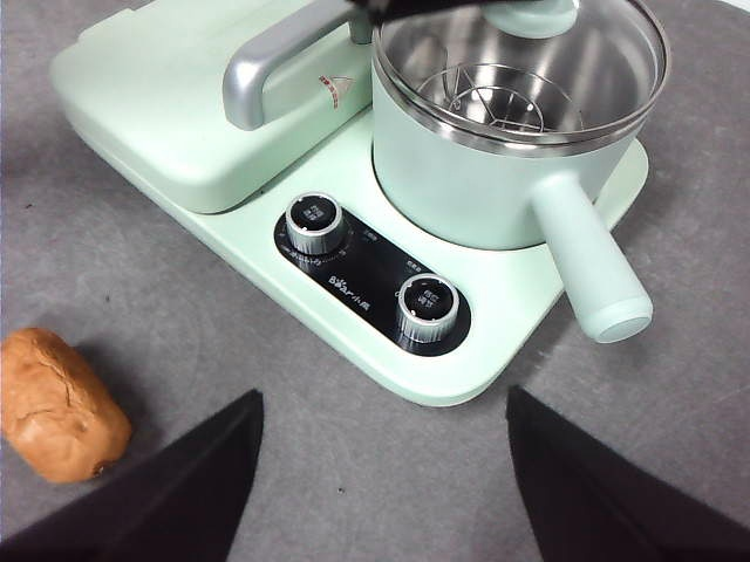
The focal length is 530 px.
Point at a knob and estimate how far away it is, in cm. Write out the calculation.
Position in the image: (428, 297)
Opposite edges: (428, 274), (428, 342)
Span in the image = 342 - 274 = 68 px
Physical span: about 3.7 cm
Depth = focal length * physical span / span in the image = 530 * 3.7 / 68 = 28.8 cm
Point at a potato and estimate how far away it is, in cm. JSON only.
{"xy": [63, 422], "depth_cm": 27.4}
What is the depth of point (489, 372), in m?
0.284
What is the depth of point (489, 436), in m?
0.322
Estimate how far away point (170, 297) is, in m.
0.365
